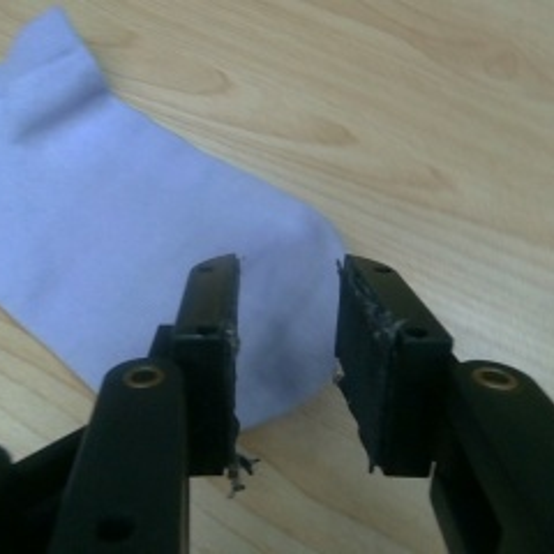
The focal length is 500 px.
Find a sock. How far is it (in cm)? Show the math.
Location: (3, 169)
Opposite edges: (28, 329), (165, 129)
Size in the image = √((165 − 28)² + (329 − 129)²) = 242 px
Real size ≈ 8.3 cm
Depth = focal length × real size / size in the image = 500 × 8.3 / 242 = 17.1 cm
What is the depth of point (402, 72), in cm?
19.0
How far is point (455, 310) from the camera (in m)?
0.160
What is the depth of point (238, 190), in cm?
17.1
